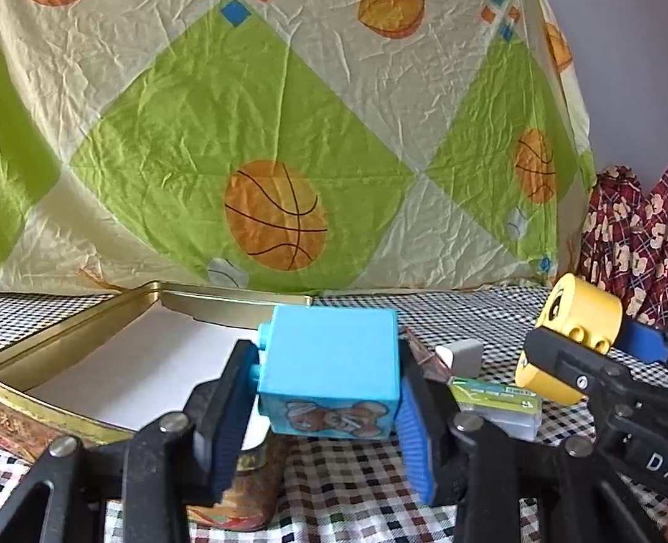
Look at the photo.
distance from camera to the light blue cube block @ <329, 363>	0.102 m
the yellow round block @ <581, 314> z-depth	0.146 m
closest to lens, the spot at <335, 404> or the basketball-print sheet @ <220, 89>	the spot at <335, 404>
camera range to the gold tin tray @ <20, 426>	0.143 m
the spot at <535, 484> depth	0.065 m
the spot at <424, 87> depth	0.585 m
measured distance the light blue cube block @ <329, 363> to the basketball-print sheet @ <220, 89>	0.488 m
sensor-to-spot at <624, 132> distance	0.810 m
